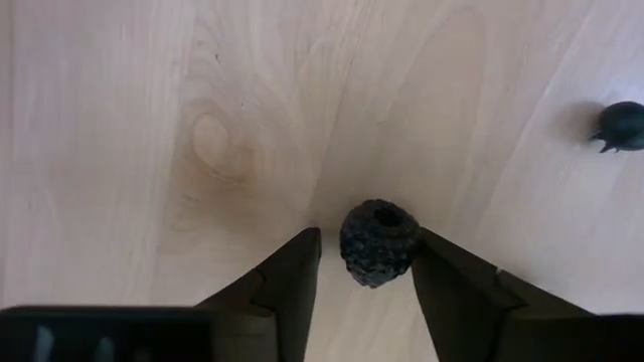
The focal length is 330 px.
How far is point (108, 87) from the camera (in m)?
0.089
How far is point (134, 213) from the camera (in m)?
0.099
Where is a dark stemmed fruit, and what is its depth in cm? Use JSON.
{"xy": [624, 126], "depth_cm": 9.5}
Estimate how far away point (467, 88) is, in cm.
9.4
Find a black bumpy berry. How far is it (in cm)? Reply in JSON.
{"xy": [377, 243], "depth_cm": 8.5}
